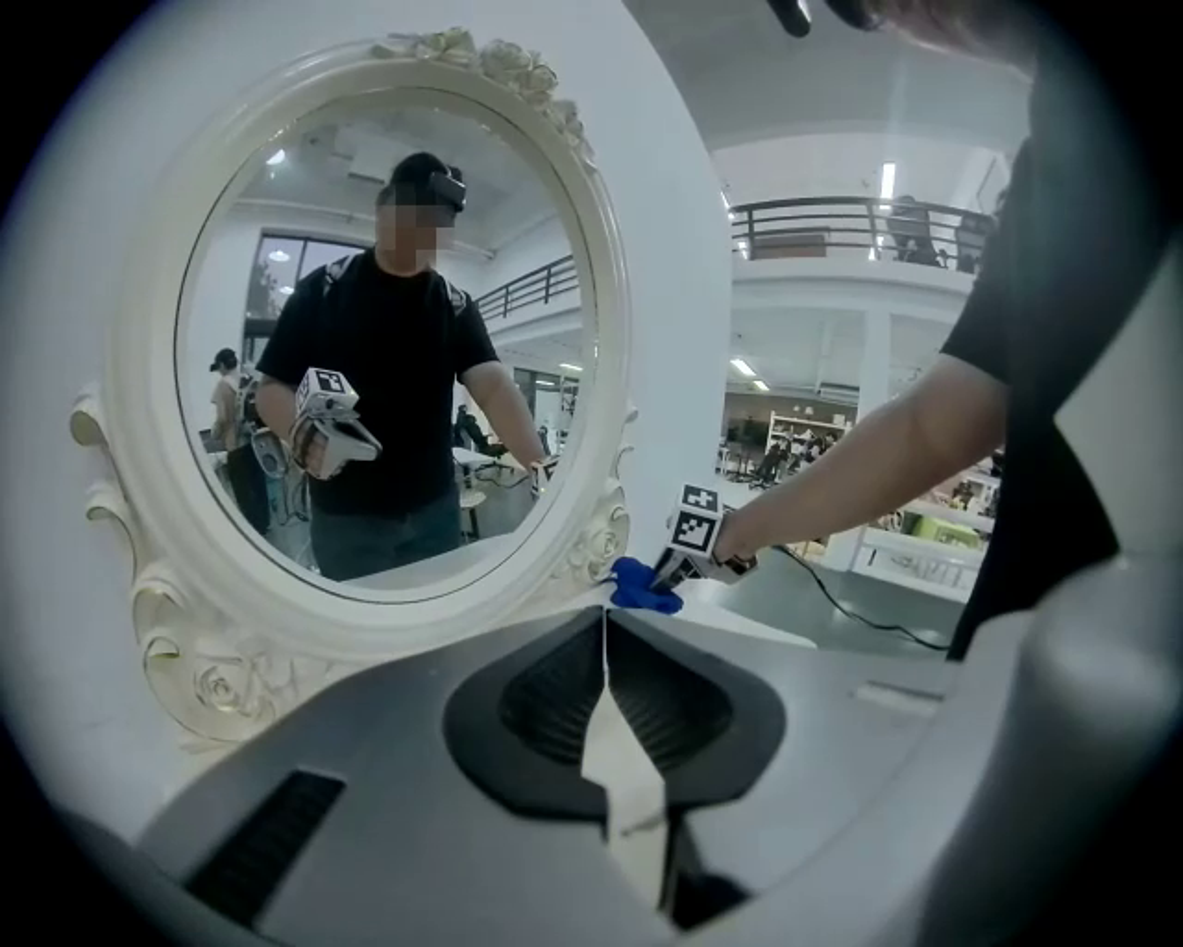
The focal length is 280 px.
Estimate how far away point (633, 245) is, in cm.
40.2
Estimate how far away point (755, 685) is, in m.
0.050
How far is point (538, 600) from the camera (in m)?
0.380
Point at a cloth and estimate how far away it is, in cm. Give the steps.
Position in the image: (642, 585)
Opposite edges: (612, 580), (671, 589)
Apparent size = sqrt((671 - 612)^2 + (589 - 580)^2) = 60 px
Real size: about 10.6 cm
Depth = focal length * real size / apparent size = 280 * 10.6 / 60 = 49.5 cm
